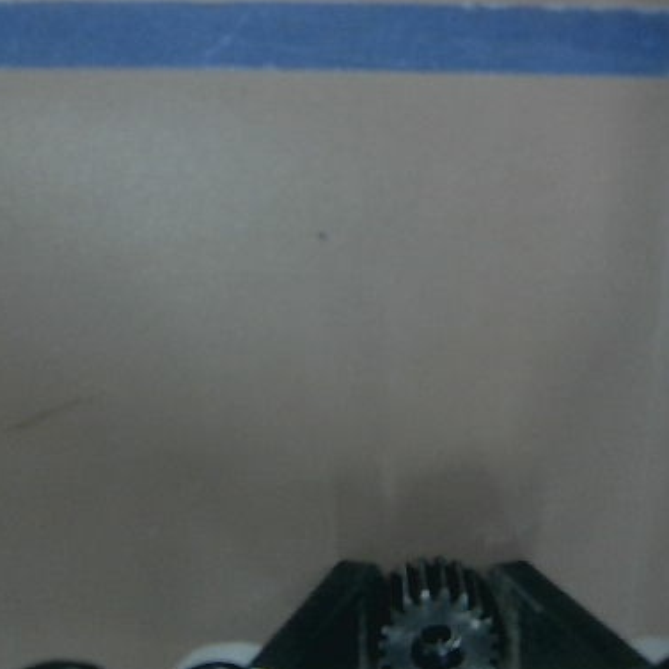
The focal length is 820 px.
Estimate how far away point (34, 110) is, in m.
0.127
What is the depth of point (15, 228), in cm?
13.2
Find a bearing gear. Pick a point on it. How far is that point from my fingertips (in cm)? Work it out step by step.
Where the fingertips would meet: at (430, 595), depth ~ 16.0 cm
Bearing gear: at (439, 636), depth ~ 14.2 cm
Forward = object depth - fingertip depth = 14.2 - 16.0 = -1.8 cm
Right of the fingertips ~ 0.0 cm
Down from the fingertips ~ 0.0 cm
Straight-line distance = sqrt(forward**2 + right**2 + down**2) = sqrt((-1.8)**2 + 0.0**2 + 0.0**2) = 1.8 cm
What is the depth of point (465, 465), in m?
0.142
